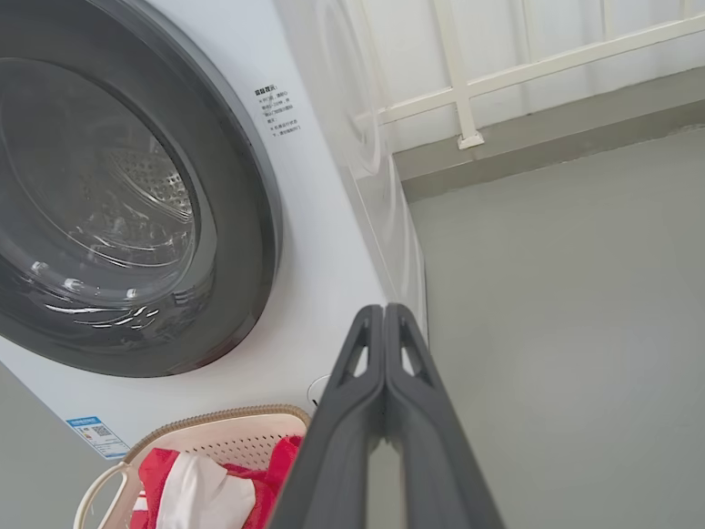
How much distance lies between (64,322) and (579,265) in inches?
32.94

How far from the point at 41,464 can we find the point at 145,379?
1.504 ft

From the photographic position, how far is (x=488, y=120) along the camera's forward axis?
136.0cm

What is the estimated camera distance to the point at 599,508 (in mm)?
460

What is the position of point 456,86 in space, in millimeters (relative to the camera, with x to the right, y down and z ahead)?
(284, -485, 1230)

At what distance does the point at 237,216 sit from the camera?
44.7 centimetres

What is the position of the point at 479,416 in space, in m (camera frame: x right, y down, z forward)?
(0.180, 0.216, 0.617)

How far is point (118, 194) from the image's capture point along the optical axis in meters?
0.54

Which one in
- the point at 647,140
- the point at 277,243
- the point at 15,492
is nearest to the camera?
the point at 277,243

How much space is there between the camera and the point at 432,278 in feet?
3.12

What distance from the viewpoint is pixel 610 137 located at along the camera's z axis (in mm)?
1138

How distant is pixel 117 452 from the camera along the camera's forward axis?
759 millimetres

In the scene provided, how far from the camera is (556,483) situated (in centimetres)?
50.1

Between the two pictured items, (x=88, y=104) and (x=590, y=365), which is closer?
(x=88, y=104)

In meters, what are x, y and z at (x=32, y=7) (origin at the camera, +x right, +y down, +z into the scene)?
(-0.261, -0.210, 0.372)

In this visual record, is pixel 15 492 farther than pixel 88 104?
Yes

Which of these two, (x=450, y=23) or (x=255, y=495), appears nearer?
(x=255, y=495)

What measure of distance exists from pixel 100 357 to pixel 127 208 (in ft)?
0.65

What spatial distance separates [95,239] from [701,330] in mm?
838

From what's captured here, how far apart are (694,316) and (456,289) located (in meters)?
0.39

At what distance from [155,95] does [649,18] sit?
4.304 feet

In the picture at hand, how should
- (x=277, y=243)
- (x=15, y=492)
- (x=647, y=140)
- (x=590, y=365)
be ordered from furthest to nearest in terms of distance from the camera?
1. (x=647, y=140)
2. (x=15, y=492)
3. (x=590, y=365)
4. (x=277, y=243)

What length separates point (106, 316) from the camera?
22.95 inches
